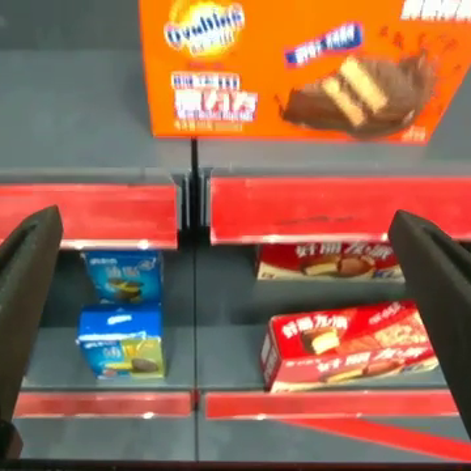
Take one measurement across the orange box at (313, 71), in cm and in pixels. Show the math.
Actual size ~ 18.6 cm
Endpoints: (144, 71), (467, 71)
Size in the image = 467 - 144 = 323 px
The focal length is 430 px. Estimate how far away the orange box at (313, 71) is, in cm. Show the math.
Distance from the camera = focal length * actual size / size in the image = 430 * 18.6 / 323 = 24.8 cm
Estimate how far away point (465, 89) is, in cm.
32.0
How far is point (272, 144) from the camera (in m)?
0.285
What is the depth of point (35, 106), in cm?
30.5
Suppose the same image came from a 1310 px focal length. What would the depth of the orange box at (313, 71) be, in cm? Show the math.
Distance from the camera = focal length * actual size / size in the image = 1310 * 18.6 / 323 = 75.4 cm
